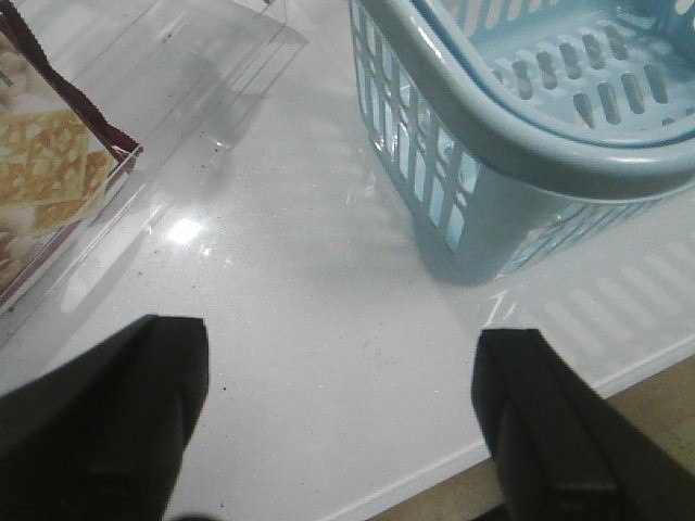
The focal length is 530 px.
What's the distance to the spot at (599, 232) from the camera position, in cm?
35.5 cm

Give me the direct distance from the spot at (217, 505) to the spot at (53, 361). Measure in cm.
13.0 cm

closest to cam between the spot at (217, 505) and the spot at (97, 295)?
the spot at (217, 505)

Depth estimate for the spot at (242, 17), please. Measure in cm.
44.9 cm

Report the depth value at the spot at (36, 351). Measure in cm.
32.2 cm

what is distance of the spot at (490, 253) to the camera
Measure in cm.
28.8 cm

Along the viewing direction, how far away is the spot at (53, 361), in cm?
31.9 cm

